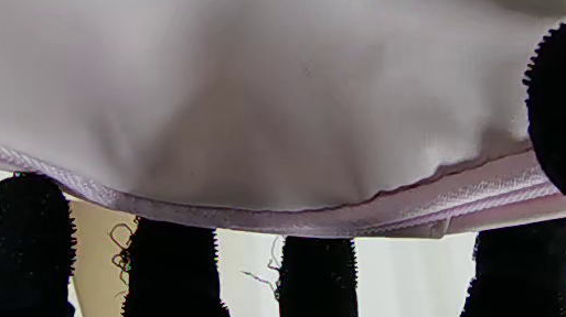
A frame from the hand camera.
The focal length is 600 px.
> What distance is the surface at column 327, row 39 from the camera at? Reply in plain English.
Maybe 113 millimeters.
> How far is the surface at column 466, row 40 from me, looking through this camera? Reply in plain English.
Around 114 millimeters.
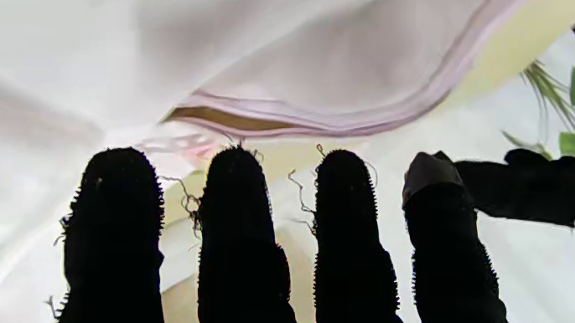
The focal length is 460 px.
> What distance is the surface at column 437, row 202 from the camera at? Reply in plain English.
Maybe 117 millimeters.
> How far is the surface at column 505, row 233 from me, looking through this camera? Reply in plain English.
Around 671 millimeters.
